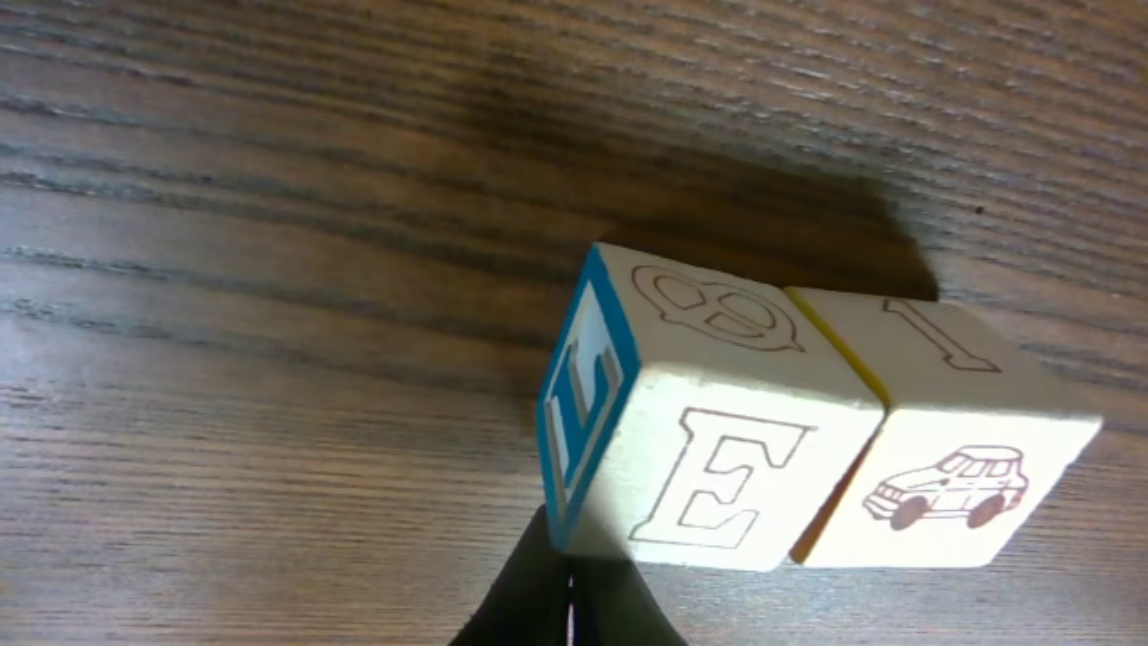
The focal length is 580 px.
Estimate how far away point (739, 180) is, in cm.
8.0
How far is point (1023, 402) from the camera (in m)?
0.07
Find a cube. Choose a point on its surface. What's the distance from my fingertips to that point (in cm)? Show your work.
Where the fingertips would meet: at (567, 535), depth ~ 9.5 cm
Cube: at (711, 413), depth ~ 6.1 cm
Forward = object depth - fingertip depth = 6.1 - 9.5 = -3.4 cm
Right of the fingertips ~ 1.5 cm
Down from the fingertips ~ -2.5 cm
Straight-line distance = sqrt(forward**2 + right**2 + down**2) = sqrt((-3.4)**2 + 1.5**2 + (-2.5)**2) = 4.5 cm
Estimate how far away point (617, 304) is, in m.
0.07
